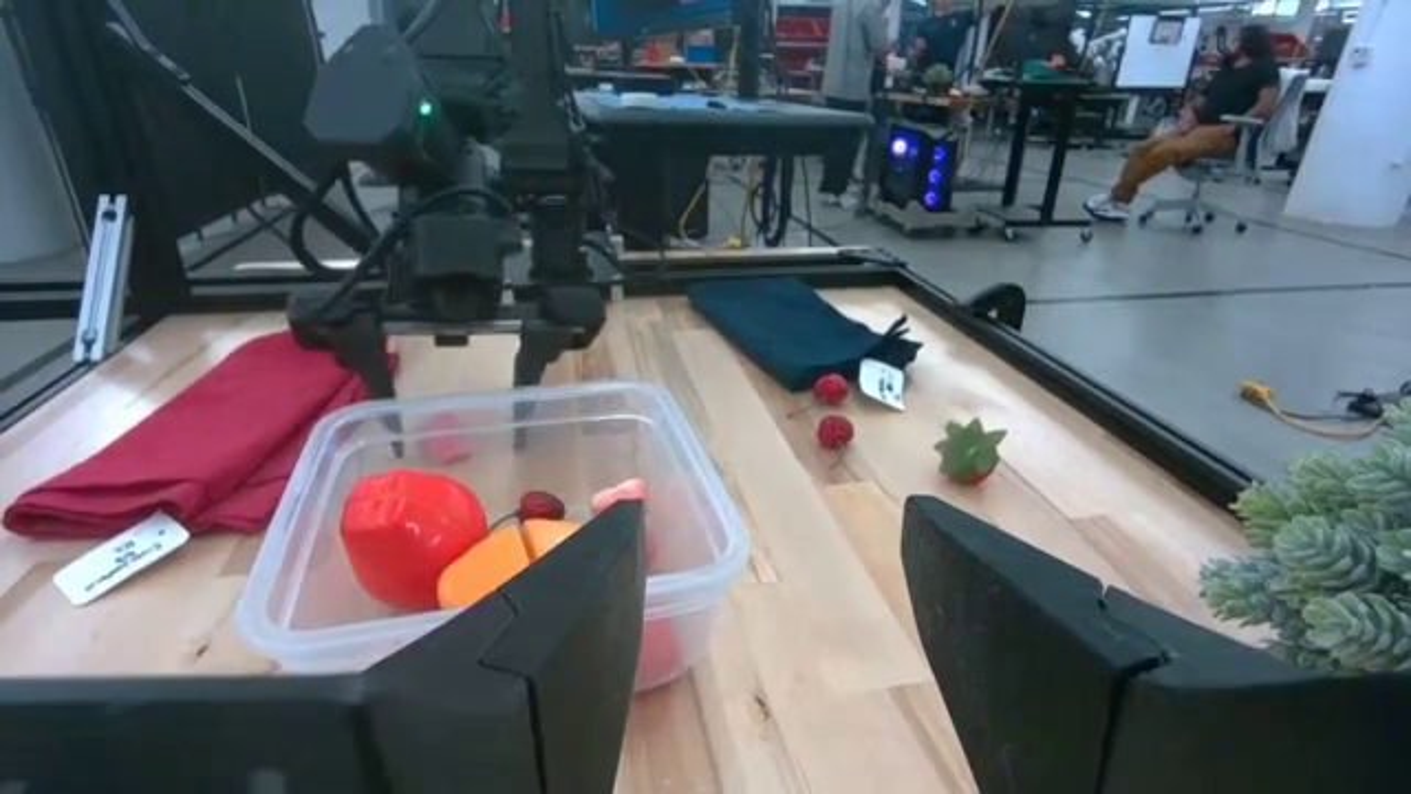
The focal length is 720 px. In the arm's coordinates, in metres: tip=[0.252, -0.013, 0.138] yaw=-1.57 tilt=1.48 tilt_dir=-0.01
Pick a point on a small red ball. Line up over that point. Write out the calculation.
Small red ball: at (834, 428)
Where the gripper would land: below the image
Gap right in the image ≈ 0.080 m
Gap up in the image ≈ 0.318 m
Image right, in the arm's axes = (cos(yaw), sin(yaw)) = (cos(-1.57), sin(-1.57)) = (0.001, -1.000)
Image up, in the arm's axes = (-sin(yaw), cos(yaw)) = (1.000, 0.001)
Move = gap right * image right + gap up * image up = 0.080 * (0.001, -1.000) + 0.318 * (1.000, 0.001) = (0.318, -0.080) m
Target = tip + move = (0.252, -0.013) + (0.318, -0.080) = (0.570, -0.093) m
Distance to move = sqrt(0.318^2 + (-0.080)^2) = 0.328 m
Already lined up (within 0.02 m)? 0.328 >= 0.02, so no
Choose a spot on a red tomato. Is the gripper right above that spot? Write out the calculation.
Red tomato: at (413, 514)
Where the gripper would land: below the image
Gap right in the image ≈ -0.126 m
Gap up in the image ≈ 0.156 m
Image right, in the arm's axes = (cos(yaw), sin(yaw)) = (cos(-1.57), sin(-1.57)) = (0.001, -1.000)
Image up, in the arm's axes = (-sin(yaw), cos(yaw)) = (1.000, 0.001)
Move = gap right * image right + gap up * image up = -0.126 * (0.001, -1.000) + 0.156 * (1.000, 0.001) = (0.156, 0.126) m
Target = tip + move = (0.252, -0.013) + (0.156, 0.126) = (0.408, 0.113) m
Distance to move = sqrt(0.156^2 + 0.126^2) = 0.201 m
Lined up (within 0.02 m)? 0.201 >= 0.02, so no
